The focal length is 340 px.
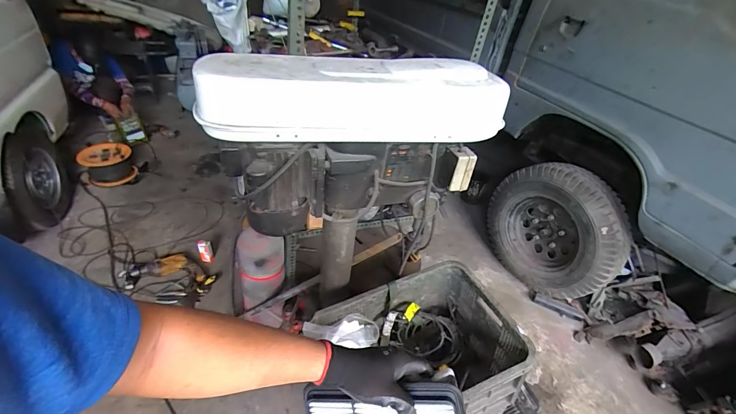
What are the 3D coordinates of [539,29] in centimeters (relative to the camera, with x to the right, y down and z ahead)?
(78.5, -81.0, 157.3)

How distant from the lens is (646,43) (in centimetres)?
124.4

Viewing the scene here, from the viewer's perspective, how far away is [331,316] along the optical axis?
3.135ft

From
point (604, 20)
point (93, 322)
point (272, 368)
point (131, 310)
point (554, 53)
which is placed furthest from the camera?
point (554, 53)

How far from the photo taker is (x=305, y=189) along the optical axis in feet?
2.715

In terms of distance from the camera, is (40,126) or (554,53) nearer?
(554,53)

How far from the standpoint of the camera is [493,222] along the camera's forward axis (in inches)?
77.16

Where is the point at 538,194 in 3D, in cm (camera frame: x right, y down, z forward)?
(85.0, -6.5, 172.0)

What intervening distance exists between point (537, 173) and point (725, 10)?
2.681 feet

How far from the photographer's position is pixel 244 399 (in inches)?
50.13

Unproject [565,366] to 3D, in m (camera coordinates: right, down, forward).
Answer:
(0.888, 0.717, 1.552)

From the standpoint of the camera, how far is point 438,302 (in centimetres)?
114.1

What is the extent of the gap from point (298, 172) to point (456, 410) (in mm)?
549

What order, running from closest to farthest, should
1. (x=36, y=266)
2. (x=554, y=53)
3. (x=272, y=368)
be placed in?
1. (x=36, y=266)
2. (x=272, y=368)
3. (x=554, y=53)

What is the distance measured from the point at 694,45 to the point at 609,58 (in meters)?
0.242

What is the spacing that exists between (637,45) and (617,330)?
4.006 ft

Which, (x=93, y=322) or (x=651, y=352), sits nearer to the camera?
(x=93, y=322)

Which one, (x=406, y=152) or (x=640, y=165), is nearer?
(x=406, y=152)

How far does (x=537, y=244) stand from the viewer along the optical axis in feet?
6.104

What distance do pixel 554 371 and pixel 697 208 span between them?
33.73 inches

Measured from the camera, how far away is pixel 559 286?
1724 millimetres

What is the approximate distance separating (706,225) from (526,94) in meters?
0.908

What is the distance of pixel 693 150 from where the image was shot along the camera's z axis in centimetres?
121.7
